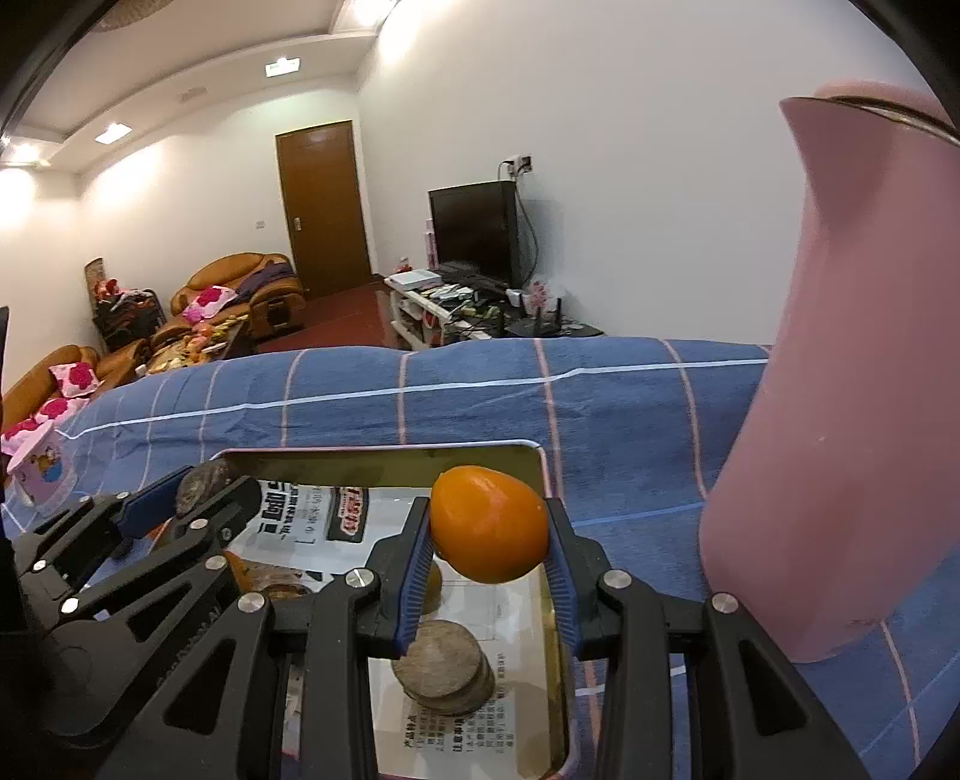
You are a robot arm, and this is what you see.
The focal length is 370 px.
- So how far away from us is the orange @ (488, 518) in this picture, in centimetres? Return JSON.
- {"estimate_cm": 9.7}
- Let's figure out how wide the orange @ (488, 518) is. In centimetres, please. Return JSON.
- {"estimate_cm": 3.4}
